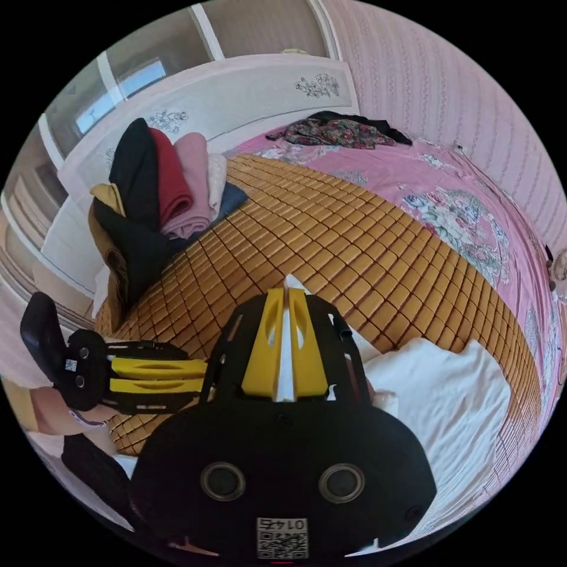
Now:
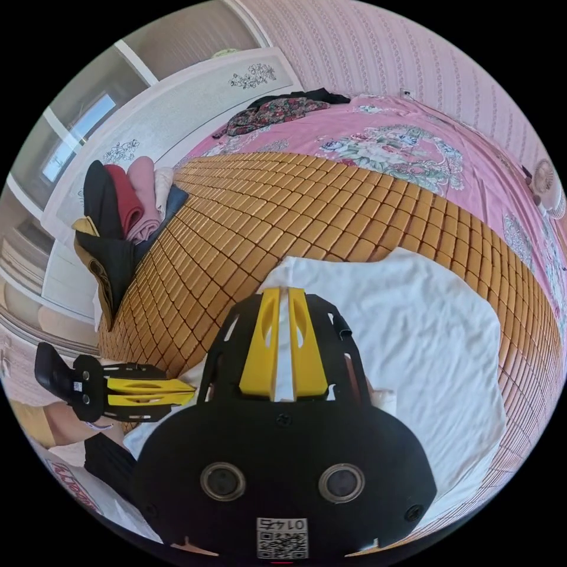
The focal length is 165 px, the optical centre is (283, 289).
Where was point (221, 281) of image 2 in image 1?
hidden
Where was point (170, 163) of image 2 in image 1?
[218, 151]
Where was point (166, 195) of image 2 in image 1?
[221, 191]
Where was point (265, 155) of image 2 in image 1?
[344, 184]
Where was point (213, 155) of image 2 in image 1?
[270, 158]
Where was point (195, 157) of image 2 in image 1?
[246, 153]
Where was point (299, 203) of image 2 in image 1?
[397, 268]
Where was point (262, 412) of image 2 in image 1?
on the gripper
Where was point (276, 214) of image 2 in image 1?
[374, 274]
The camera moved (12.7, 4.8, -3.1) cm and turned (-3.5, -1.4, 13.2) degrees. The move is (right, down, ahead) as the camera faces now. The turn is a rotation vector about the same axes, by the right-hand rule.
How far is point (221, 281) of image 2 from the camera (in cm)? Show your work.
Match in image 1: hidden, so can't triangulate
Depth by eye: about 21.0 cm
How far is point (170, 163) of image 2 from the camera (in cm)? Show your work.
Match in image 1: (218, 151)
Lens distortion: too large to triangulate
Depth by eye: about 56.7 cm
